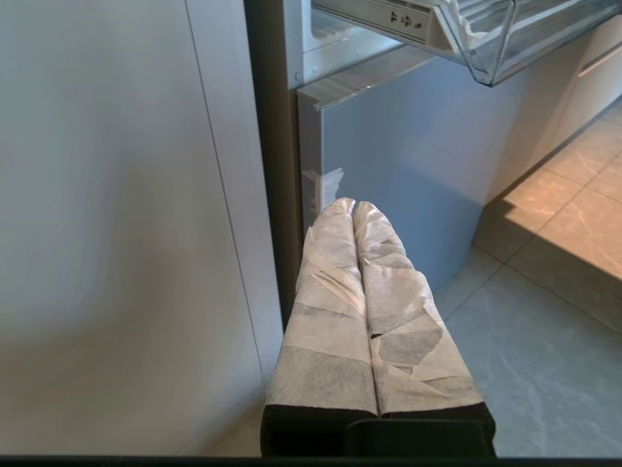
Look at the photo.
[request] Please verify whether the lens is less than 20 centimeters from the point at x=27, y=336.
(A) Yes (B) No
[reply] B
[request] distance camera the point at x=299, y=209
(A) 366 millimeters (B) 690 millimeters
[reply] B
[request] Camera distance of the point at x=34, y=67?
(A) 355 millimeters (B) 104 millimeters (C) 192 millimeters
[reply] A
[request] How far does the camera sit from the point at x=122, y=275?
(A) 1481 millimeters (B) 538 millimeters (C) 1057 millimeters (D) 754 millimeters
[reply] B
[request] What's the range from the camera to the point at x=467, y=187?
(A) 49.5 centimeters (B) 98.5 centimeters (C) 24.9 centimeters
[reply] B
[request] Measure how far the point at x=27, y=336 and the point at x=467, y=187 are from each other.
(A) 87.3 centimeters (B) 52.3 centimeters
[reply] A
